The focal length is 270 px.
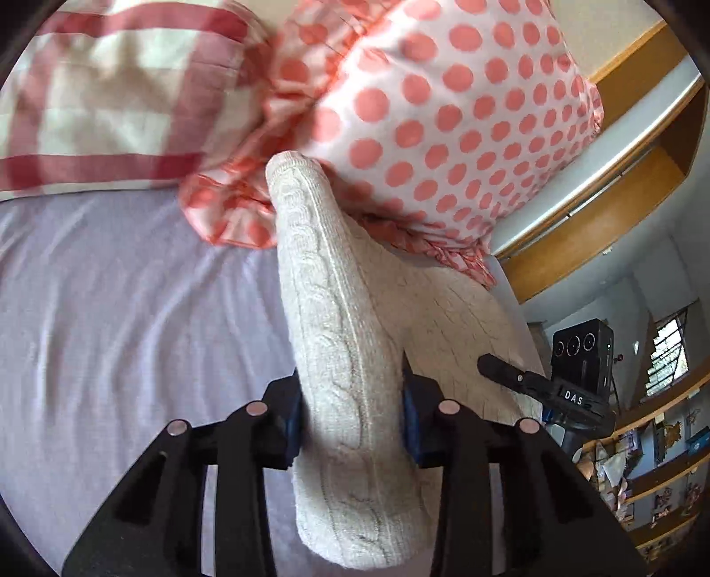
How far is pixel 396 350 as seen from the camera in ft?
0.364

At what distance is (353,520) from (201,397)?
4.46 inches

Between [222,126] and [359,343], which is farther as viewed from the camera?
[222,126]

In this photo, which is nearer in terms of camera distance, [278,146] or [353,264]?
[353,264]

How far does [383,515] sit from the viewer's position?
0.229ft

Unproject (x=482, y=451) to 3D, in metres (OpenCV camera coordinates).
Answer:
(0.034, 0.043, 0.057)

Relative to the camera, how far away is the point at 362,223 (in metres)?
0.300

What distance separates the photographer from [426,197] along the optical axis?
28.8 centimetres

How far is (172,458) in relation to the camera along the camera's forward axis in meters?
0.050

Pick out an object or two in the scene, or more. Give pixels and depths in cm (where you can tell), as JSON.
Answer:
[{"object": "frill", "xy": [296, 88], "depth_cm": 16.4}, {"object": "cream cable-knit garment", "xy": [337, 337]}, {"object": "lilac bed sheet", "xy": [111, 311]}, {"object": "red-checked pillow", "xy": [102, 98]}]

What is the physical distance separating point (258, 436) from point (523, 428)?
80 millimetres

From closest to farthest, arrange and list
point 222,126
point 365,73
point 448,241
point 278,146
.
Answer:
1. point 222,126
2. point 365,73
3. point 278,146
4. point 448,241

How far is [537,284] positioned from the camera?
127.5 cm

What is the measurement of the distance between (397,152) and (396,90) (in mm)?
61

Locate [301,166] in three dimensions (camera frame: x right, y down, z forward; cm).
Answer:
(-3.6, -8.6, 17.3)

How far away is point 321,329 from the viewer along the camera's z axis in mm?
104

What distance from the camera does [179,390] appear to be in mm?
128

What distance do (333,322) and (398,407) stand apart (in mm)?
41
